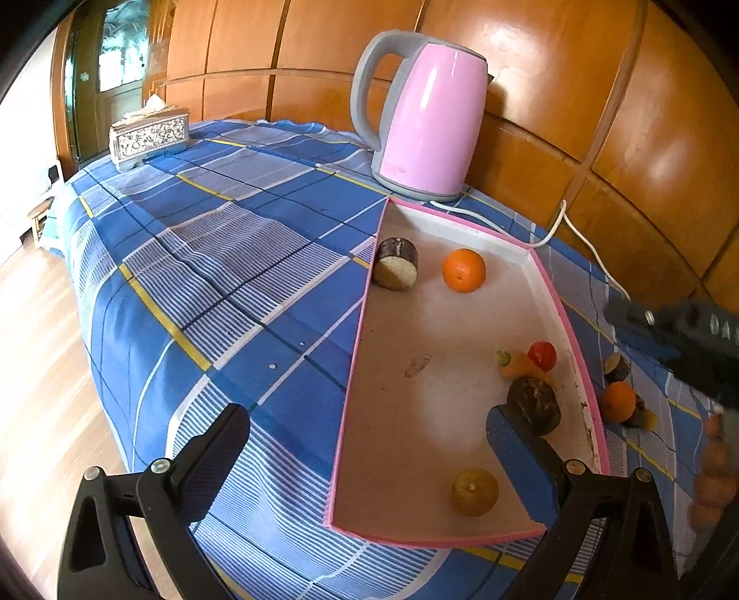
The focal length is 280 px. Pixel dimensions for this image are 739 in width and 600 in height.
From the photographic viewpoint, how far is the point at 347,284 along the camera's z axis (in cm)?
22.3

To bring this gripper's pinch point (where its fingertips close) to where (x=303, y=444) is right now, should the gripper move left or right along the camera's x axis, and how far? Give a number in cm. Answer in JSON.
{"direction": "left", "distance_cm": 3.3}

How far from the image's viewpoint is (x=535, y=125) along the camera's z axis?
343 millimetres

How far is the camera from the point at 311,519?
118mm

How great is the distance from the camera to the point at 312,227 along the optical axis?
27.2cm

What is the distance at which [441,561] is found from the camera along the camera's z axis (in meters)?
0.108

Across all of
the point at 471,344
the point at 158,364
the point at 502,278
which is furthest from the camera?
the point at 502,278

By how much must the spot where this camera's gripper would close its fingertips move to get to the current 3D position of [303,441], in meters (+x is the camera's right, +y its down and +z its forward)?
(-0.033, 0.029, 0.009)

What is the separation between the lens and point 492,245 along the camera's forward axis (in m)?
0.298

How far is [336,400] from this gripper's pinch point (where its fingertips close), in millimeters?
33

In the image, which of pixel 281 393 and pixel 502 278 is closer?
pixel 281 393

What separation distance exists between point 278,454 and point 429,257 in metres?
0.217

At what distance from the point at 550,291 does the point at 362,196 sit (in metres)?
0.249

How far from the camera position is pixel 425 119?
28.5cm

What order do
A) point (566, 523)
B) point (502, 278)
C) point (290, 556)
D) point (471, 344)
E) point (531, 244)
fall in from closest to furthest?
point (566, 523) < point (290, 556) < point (471, 344) < point (502, 278) < point (531, 244)

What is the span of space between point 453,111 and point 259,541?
17.58 inches

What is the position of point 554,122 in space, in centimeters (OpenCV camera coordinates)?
(32.6, -34.7, 31.9)

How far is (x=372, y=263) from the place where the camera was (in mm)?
209

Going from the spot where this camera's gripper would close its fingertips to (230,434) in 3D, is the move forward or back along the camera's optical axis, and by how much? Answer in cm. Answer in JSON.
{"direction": "back", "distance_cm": 4.5}

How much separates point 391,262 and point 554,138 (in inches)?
17.29

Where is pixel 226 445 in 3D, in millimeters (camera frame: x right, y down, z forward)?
(-48, 42, 82)

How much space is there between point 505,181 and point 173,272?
1.753 ft

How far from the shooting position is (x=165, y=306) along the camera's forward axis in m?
0.171

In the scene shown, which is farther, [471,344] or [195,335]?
[471,344]

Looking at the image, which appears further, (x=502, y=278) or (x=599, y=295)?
(x=599, y=295)

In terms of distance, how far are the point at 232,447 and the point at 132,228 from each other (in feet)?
0.955

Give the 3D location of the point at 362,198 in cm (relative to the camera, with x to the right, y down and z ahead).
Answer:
(-0.5, -15.5, 33.5)
